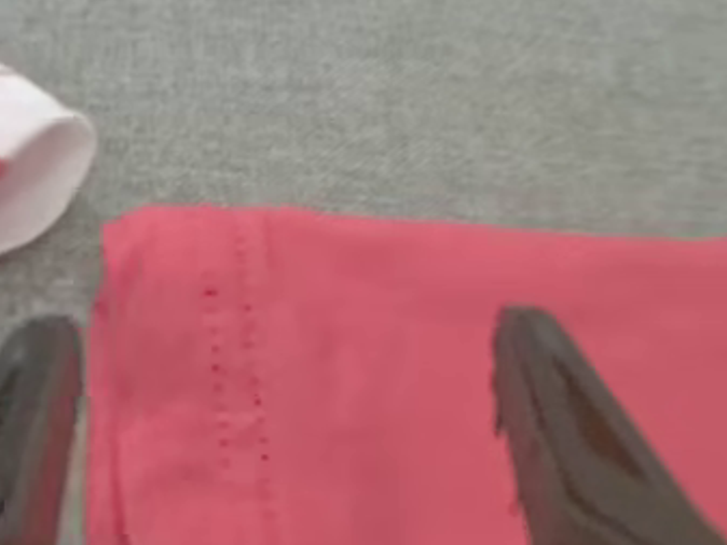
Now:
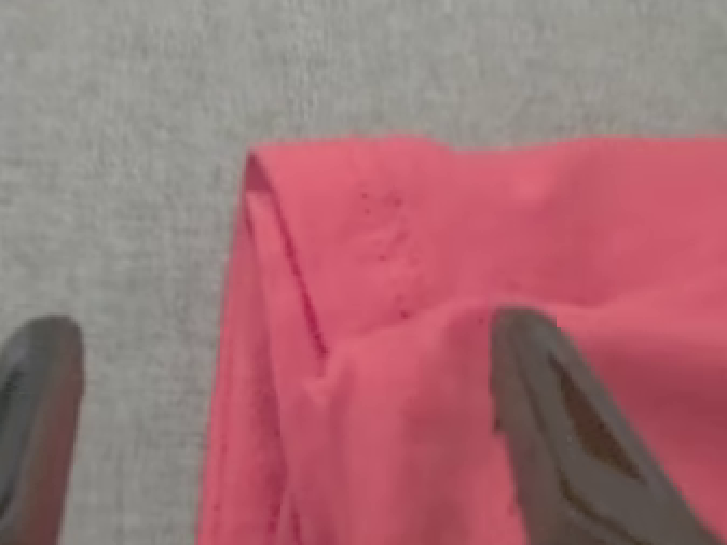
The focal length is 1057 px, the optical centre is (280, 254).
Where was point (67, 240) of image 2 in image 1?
out of view
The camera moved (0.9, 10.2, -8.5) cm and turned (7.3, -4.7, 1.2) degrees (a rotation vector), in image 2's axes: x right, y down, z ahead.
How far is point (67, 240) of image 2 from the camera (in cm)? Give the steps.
In image 1: out of view, so can't triangulate
Estimated depth ≈ 16.2 cm
